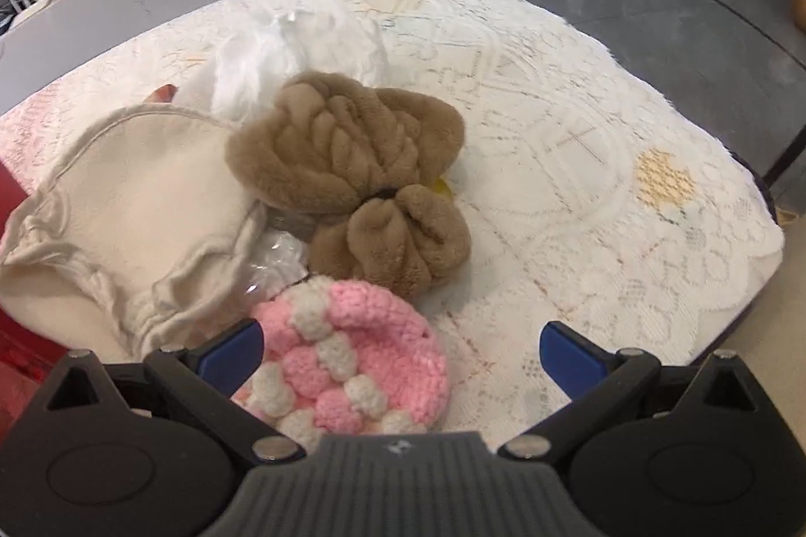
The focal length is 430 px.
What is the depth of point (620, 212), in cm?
23.3
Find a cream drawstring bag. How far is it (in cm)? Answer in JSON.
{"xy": [133, 242], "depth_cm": 16.6}
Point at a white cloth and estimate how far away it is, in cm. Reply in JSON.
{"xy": [570, 146], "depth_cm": 26.6}
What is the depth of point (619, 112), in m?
0.28
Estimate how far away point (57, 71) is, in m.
1.16
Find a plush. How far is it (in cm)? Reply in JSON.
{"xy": [341, 151], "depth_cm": 18.3}
